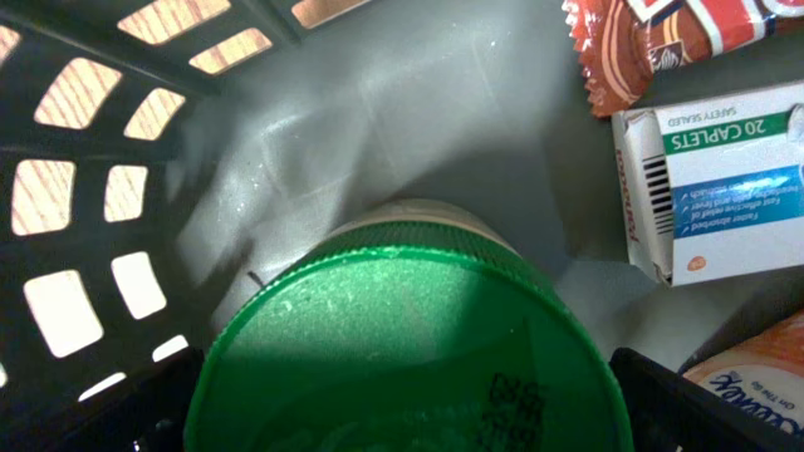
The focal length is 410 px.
[INFO] the red-brown snack packet at (641, 37) lateral offset from jaws: right by 6.5cm
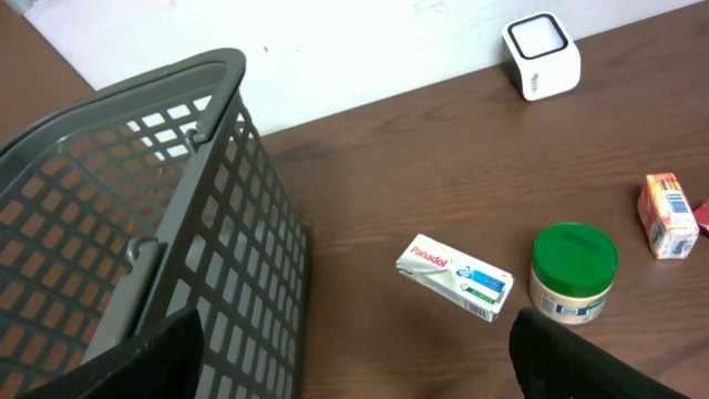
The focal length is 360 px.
[INFO] the small orange box at (663, 206) lateral offset from jaws: right by 30.1cm
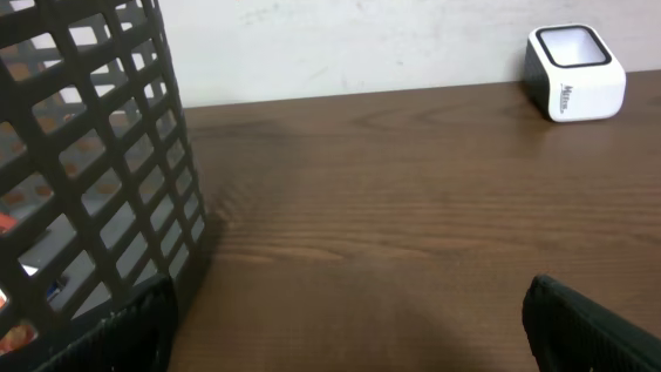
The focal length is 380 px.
[INFO] the grey basket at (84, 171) lateral offset from jaws: left by 12.5cm
